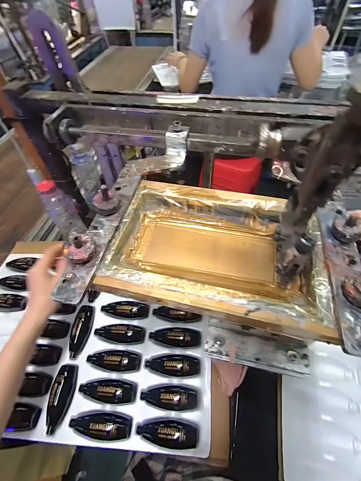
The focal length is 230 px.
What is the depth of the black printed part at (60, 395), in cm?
41.3
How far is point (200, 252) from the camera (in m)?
0.254
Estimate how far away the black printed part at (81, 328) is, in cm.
47.9
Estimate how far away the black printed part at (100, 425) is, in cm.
39.4
